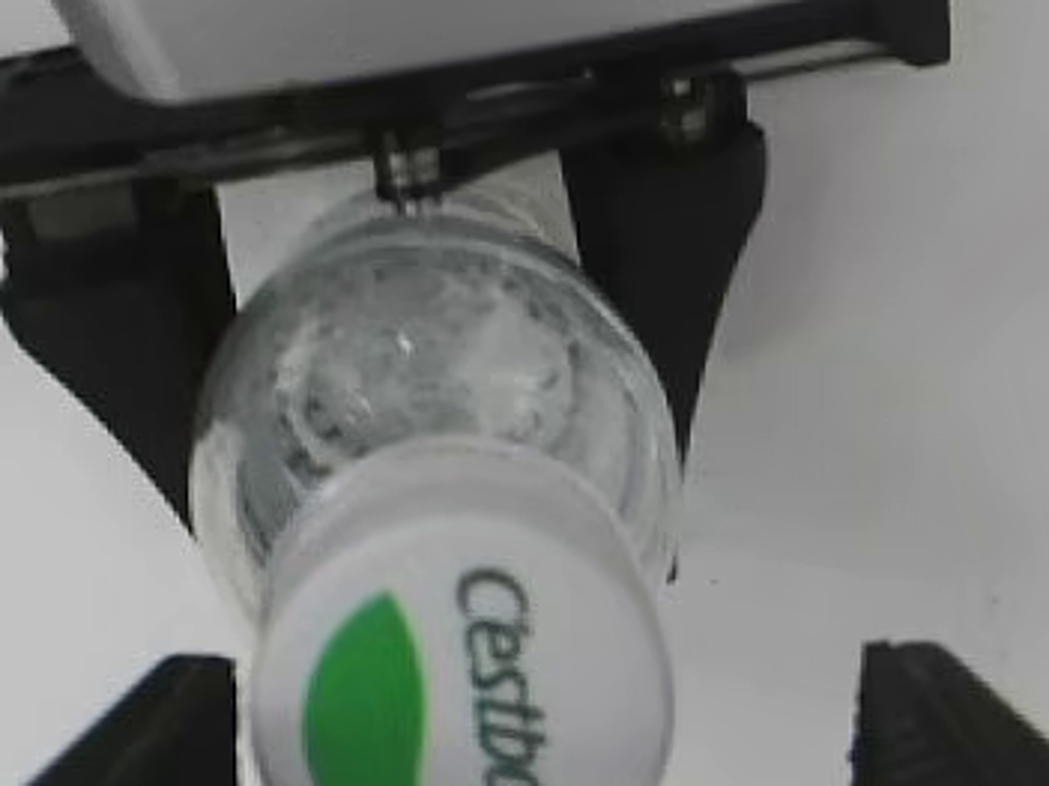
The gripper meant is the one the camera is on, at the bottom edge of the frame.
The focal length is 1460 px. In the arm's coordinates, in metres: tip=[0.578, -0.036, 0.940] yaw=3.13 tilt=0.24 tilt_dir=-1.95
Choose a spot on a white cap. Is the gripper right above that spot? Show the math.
White cap: at (458, 709)
Spot straight below the gripper: (555, 760)
Offset right in the image ~ -0.008 m
Offset up in the image ~ 0.010 m
Image right, in the arm's axes = (cos(yaw), sin(yaw)) = (cos(3.13), sin(3.13)) = (-1.000, 0.012)
Image up, in the arm's axes = (-sin(yaw), cos(yaw)) = (-0.012, -1.000)
Move = offset right * image right + offset up * image up = -0.008 * (-1.000, 0.012) + 0.010 * (-0.012, -1.000) = (0.008, -0.010) m
Goal = tip + move = (0.578, -0.036) + (0.008, -0.010) = (0.586, -0.046) m
Distance to move = sqrt(0.008**2 + (-0.010)**2) = 0.013 m
Lined up (within 0.02 m)? 0.013 < 0.02, so yes
